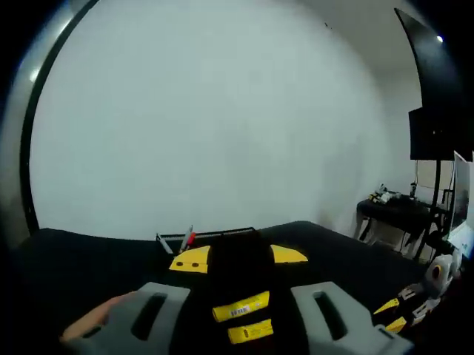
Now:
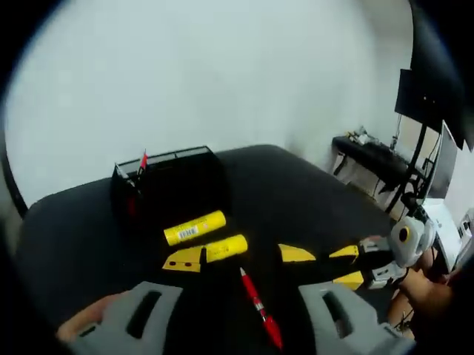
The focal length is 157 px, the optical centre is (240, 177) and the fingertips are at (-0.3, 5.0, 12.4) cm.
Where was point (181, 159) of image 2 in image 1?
[226, 235]
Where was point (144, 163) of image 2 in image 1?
[192, 238]
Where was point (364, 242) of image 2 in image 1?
[402, 293]
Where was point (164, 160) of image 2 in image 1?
[210, 237]
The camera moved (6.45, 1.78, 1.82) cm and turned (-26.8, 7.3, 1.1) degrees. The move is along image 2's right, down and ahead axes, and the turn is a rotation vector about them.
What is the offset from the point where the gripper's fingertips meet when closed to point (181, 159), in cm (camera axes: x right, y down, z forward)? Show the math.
Same point in image 1: (226, 235)
Lens distortion: too large to triangulate
Depth by eye ~ 30.4 cm
Right of the camera ~ -12.2 cm
Down from the camera ~ -3.7 cm
From the fingertips = (right, down, depth) - fingertips = (-12.2, -3.7, 30.4) - (-0.3, 5.0, 12.4) = (-11.9, -8.7, 18.0) cm
Would the fingertips close on that exact spot? no
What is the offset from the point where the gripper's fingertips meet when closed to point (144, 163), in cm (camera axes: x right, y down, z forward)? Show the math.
Same point in image 1: (192, 238)
Lens distortion: too large to triangulate
Depth by eye ~ 26.7 cm
Right of the camera ~ -18.9 cm
Down from the camera ~ -2.6 cm
From the fingertips = (right, down, depth) - fingertips = (-18.9, -2.6, 26.7) - (-0.3, 5.0, 12.4) = (-18.6, -7.6, 14.3) cm
Would the fingertips close on that exact spot? no
